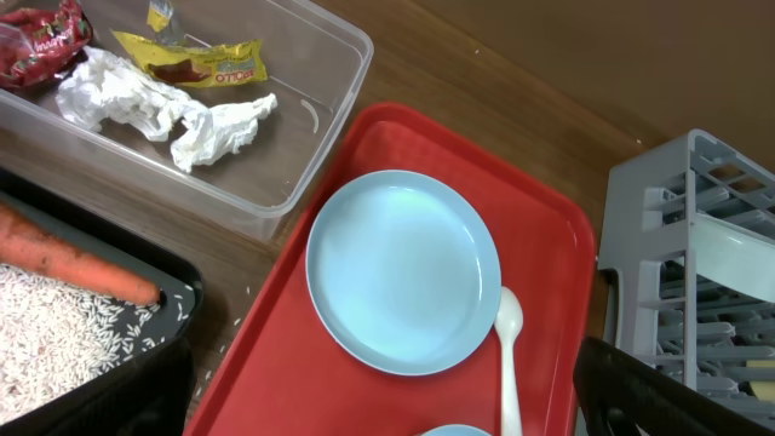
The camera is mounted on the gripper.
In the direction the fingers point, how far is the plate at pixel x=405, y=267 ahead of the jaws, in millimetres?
241
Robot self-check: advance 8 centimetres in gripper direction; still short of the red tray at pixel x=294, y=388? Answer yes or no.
Yes
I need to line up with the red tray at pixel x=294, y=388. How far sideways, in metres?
left by 0.072
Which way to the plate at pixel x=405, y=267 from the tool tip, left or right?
right
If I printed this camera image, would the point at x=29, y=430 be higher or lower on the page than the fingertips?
Lower
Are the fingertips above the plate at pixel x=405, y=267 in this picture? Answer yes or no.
No
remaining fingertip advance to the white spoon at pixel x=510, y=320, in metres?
0.224
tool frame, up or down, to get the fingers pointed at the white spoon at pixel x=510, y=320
down
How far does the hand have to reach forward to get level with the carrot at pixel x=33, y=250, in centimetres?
15.3
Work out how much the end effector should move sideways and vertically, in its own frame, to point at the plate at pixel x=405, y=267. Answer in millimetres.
right by 16, then down by 130
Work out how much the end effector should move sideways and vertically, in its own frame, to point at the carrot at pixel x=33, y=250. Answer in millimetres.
left by 237, then down by 61
